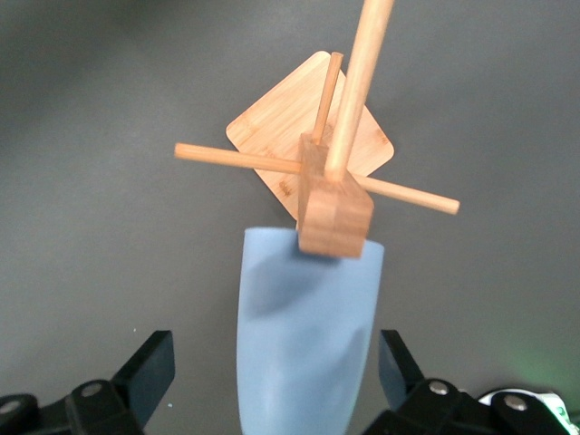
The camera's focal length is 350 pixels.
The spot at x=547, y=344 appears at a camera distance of 0.550 meters.
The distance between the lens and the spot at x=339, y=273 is 0.159 meters.
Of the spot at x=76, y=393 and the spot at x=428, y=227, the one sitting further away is the spot at x=428, y=227.
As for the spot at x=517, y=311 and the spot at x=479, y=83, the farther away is the spot at x=517, y=311.
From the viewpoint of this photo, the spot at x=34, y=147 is 0.470 meters away.
